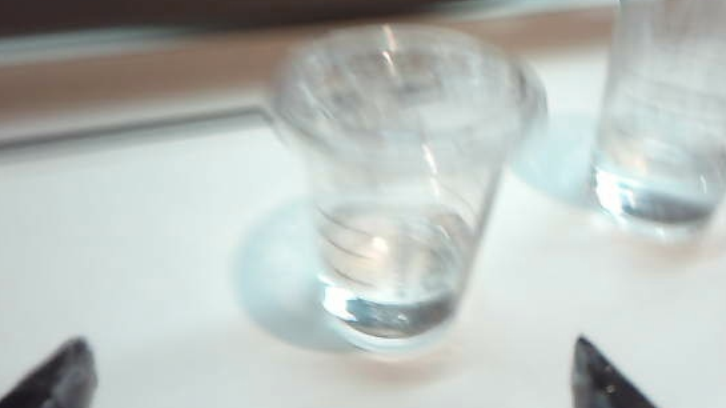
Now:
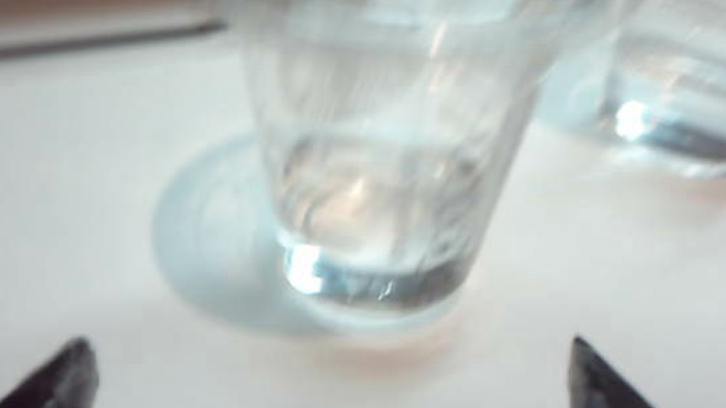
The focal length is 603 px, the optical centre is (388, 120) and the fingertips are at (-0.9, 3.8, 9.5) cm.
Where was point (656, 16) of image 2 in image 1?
[622, 108]
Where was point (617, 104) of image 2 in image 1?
[597, 177]
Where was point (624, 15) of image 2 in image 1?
[602, 99]
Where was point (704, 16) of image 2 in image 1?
[659, 108]
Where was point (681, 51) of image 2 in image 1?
[644, 135]
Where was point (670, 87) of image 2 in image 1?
[638, 164]
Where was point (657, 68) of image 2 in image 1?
[625, 149]
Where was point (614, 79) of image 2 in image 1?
[595, 156]
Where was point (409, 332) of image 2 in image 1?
[414, 351]
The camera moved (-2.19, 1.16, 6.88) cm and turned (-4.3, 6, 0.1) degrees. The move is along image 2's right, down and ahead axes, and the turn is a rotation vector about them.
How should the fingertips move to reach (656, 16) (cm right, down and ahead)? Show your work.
In image 1: (622, 108)
Lens distortion: small
Corrected for the turn = (622, 108) rotated by (4.3, -6, -0.1) degrees = (553, 63)
Disparity in x = 553 - 656 = -103 px
Pixels from centre = 553 - 388 = 165 px
Depth = (focal length * move right - pixels from centre * move ahead) / disparity = (603 * (-2.19) - 165 * 6.88) / (-103) = (-1320.57 - 1135.2) / (-103) = -2455.77 / (-103) = 23.8 cm
Right of the camera = (x - centre x) * depth / focal length = (656 - 388) * 23.8 / 603 = 10.6 cm
Down from the camera = (y - centre y) * depth / focal length = (16 - 120) * 23.8 / 603 = -4.1 cm
Offset = (right, down, depth) - fingertips = (10.6, -4.1, 23.8) - (-0.9, 3.8, 9.5) = (11.5, -7.9, 14.3) cm
Between the fingers? no
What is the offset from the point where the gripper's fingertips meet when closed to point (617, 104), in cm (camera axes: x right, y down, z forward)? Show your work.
In image 1: (597, 177)
Lens distortion: small
Corrected for the turn = (597, 177) rotated by (4.3, -6, -0.1) degrees = (528, 130)
Disparity in x = 528 - 617 = -89 px
Pixels from centre = 528 - 388 = 140 px
Depth = (focal length * move right - pixels from centre * move ahead) / disparity = (603 * (-2.19) - 140 * 6.88) / (-89) = (-1320.57 - 963.2) / (-89) = -2283.77 / (-89) = 25.7 cm
Right of the camera = (x - centre x) * depth / focal length = (617 - 388) * 25.7 / 603 = 9.8 cm
Down from the camera = (y - centre y) * depth / focal length = (104 - 120) * 25.7 / 603 = -0.7 cm
Offset = (right, down, depth) - fingertips = (9.8, -0.7, 25.7) - (-0.9, 3.8, 9.5) = (10.7, -4.5, 16.2) cm
Between the fingers? no
